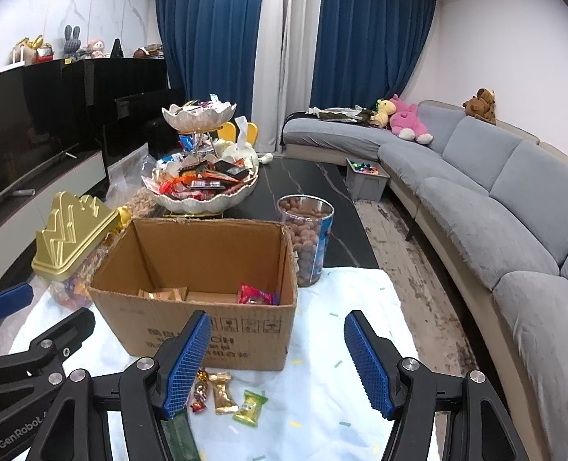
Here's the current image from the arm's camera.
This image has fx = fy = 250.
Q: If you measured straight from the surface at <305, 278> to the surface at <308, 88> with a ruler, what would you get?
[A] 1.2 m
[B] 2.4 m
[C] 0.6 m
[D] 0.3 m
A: B
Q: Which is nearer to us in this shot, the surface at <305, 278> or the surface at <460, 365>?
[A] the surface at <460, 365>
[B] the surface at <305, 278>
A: B
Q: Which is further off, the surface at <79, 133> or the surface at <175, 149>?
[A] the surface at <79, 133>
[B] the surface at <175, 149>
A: B
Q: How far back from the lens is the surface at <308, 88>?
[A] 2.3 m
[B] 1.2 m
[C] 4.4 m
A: A
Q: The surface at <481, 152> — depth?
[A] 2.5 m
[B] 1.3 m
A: B
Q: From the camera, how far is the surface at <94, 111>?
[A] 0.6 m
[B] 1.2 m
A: B
